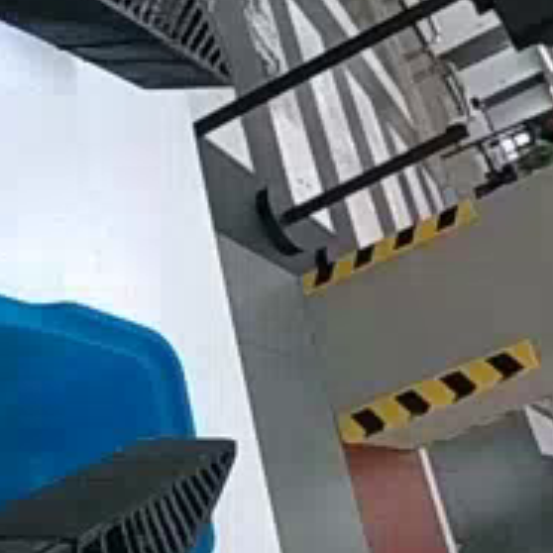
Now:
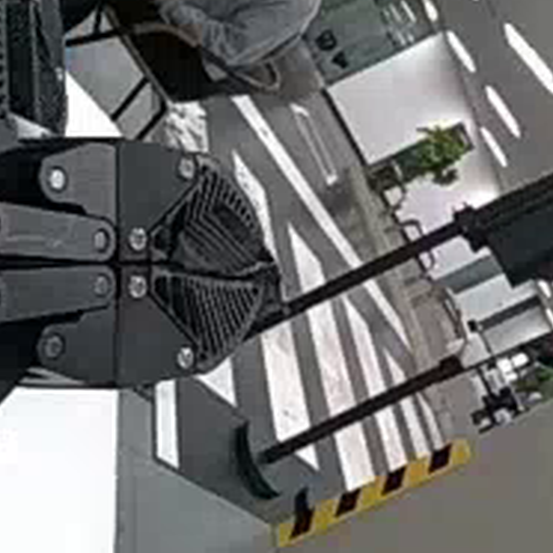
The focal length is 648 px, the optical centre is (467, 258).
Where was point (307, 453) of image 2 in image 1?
[323, 217]
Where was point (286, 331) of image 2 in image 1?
[292, 102]
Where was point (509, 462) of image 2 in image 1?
[511, 220]
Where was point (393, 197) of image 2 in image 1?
out of view
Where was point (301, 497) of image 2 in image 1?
[321, 254]
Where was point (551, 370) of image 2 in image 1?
out of view
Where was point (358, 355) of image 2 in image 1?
[363, 129]
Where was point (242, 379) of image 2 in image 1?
[256, 148]
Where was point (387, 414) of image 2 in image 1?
[393, 181]
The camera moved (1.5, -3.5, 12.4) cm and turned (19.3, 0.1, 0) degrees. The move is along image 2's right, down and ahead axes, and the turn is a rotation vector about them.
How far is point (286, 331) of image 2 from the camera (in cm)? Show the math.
Match in image 1: (292, 102)
Lens distortion: small
Corrected for the turn = (292, 102) rotated by (-19.3, -0.1, 0) degrees = (295, 323)
Parallax in x = 295 - 286 = 9 px, too small to triangulate
Depth ≈ 369.2 cm
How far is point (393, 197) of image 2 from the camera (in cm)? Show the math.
Match in image 1: out of view, so can't triangulate
Depth ≈ 858.5 cm
